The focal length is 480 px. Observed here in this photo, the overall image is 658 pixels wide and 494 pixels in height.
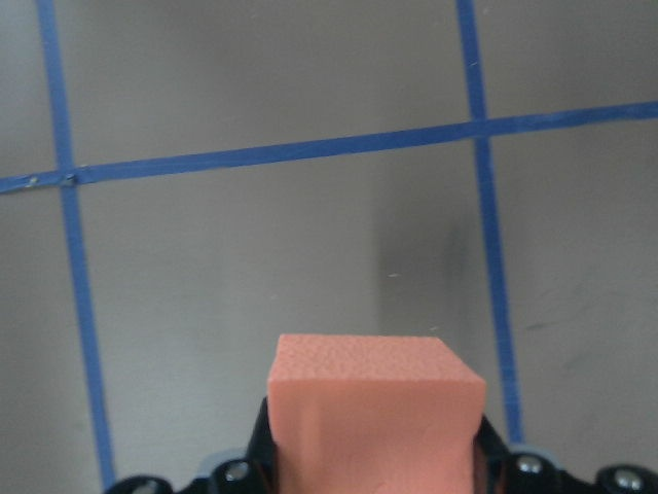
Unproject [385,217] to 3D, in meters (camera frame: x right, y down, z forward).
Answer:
(0.032, -0.018, 0.279)

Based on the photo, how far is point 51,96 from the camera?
0.28 m

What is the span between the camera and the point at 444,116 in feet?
0.91

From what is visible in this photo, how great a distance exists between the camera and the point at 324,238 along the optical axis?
0.28 metres

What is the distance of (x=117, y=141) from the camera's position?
10.97 inches

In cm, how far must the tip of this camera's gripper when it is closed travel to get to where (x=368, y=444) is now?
3.9

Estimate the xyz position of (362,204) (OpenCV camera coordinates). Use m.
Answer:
(0.019, -0.026, 0.279)

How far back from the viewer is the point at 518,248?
27.9cm

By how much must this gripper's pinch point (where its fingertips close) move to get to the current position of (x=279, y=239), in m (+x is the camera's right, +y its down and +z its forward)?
(-0.042, -0.063, 0.119)

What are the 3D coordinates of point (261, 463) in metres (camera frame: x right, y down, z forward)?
(-0.016, 0.051, 0.113)

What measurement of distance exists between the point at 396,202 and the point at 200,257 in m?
0.12

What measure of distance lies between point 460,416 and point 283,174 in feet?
0.62

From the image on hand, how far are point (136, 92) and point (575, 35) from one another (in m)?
0.26

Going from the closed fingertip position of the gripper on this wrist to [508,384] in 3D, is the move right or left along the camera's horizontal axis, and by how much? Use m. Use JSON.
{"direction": "right", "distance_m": 0.093}

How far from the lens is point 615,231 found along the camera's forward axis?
278mm

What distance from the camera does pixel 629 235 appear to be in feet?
0.91

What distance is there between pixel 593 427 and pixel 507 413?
0.171ft

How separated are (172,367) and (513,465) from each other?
221mm

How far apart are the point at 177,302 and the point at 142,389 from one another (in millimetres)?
56

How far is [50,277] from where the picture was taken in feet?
0.92

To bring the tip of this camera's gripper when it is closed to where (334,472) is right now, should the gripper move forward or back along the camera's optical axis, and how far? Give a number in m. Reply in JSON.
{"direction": "back", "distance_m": 0.038}

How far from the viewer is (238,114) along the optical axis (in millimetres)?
278
